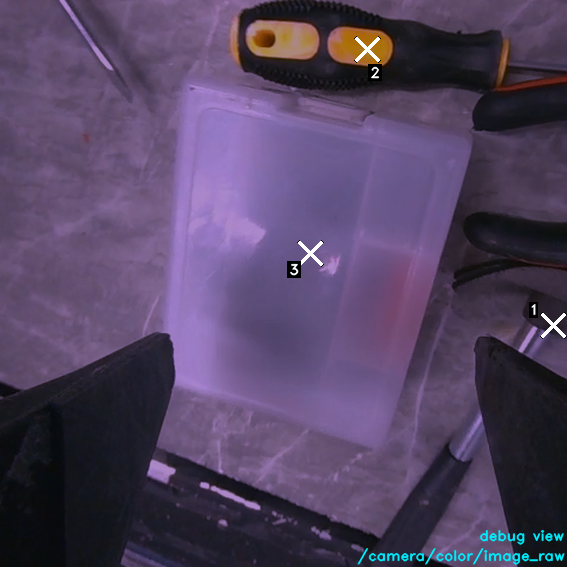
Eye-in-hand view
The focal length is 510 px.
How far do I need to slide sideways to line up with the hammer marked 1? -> I'd say 0.078 metres to the right.
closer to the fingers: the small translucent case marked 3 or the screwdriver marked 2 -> Pretty sure it's the small translucent case.
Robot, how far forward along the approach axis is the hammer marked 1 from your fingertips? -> Estimated 0.019 metres.
